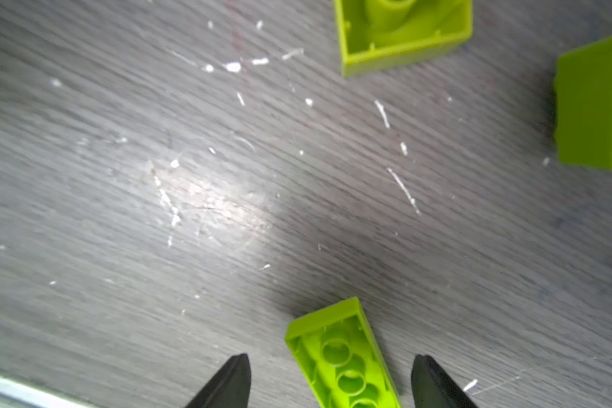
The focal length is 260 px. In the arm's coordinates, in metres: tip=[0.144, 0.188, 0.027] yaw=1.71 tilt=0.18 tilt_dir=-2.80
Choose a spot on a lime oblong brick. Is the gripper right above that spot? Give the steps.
Lime oblong brick: at (346, 375)
Going straight down, the gripper lands at: (339, 351)
Error right in the image ≈ 0.003 m
Error up in the image ≈ -0.016 m
Image right, in the arm's axes = (cos(yaw), sin(yaw)) = (cos(1.71), sin(1.71)) = (-0.139, 0.990)
Image up, in the arm's axes = (-sin(yaw), cos(yaw)) = (-0.990, -0.139)
Move = error right × image right + error up × image up = 0.003 × (-0.139, 0.990) + (-0.016) × (-0.990, -0.139) = (0.015, 0.005) m
Goal = tip + move = (0.144, 0.188) + (0.015, 0.005) = (0.159, 0.193) m
Length of the move = √(0.015² + 0.005²) = 0.016 m
Lined up (within 0.02 m)? 0.016 < 0.02, so yes
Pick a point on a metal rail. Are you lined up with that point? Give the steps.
Metal rail: at (42, 407)
Going straight down, the gripper lands at: (339, 351)
Error right in the image ≈ -0.152 m
Error up in the image ≈ -0.046 m
Image right, in the arm's axes = (cos(yaw), sin(yaw)) = (cos(1.71), sin(1.71)) = (-0.139, 0.990)
Image up, in the arm's axes = (-sin(yaw), cos(yaw)) = (-0.990, -0.139)
Move = error right × image right + error up × image up = -0.152 × (-0.139, 0.990) + (-0.046) × (-0.990, -0.139) = (0.067, -0.144) m
Goal = tip + move = (0.144, 0.188) + (0.067, -0.144) = (0.211, 0.044) m
Length of the move = √(0.067² + (-0.144)²) = 0.159 m
Lined up (within 0.02 m)? 0.159 ≥ 0.02, so no
